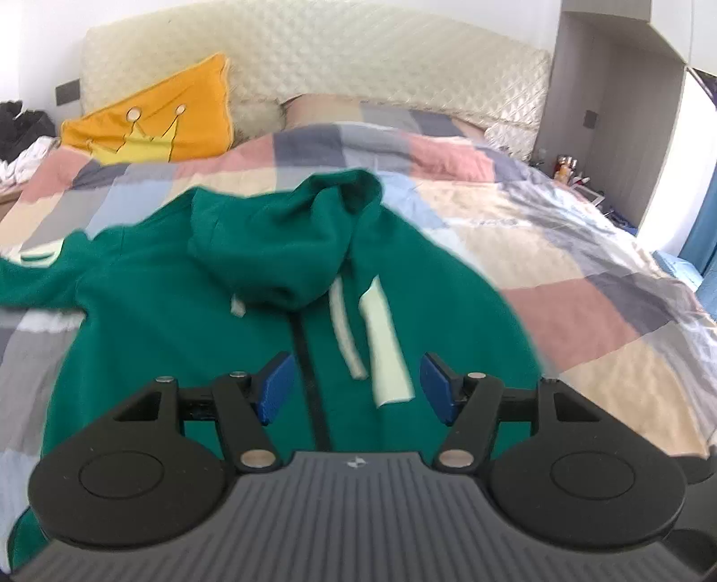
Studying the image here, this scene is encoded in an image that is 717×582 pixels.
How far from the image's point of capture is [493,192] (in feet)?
2.707

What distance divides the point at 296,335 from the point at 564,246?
2.080 feet

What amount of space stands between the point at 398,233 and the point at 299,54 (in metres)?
0.841

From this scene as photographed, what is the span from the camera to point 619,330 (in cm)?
44.4

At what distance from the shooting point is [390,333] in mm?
324

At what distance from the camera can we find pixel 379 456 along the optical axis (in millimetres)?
61

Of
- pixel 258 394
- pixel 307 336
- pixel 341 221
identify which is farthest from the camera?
pixel 341 221

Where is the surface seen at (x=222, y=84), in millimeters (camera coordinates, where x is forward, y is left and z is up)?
(850, 418, 610)

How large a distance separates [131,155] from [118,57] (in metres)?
0.469

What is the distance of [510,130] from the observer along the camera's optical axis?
3.884 feet

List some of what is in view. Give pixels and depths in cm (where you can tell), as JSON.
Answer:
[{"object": "orange pillow", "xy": [152, 120], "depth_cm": 78.7}, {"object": "zip-up hoodie", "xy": [188, 322], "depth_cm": 31.3}, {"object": "headboard", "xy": [340, 53], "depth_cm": 93.4}, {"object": "patchwork bed", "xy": [582, 278], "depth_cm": 57.1}, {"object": "hood", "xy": [278, 241]}]

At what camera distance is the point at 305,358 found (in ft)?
1.057

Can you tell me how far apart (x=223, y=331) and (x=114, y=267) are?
0.724 feet

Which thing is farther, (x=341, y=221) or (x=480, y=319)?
(x=341, y=221)

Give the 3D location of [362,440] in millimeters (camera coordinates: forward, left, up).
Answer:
(257, -3, -131)

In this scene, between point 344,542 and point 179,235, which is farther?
point 179,235

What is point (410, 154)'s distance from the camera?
2.681 feet

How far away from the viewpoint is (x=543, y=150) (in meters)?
1.293
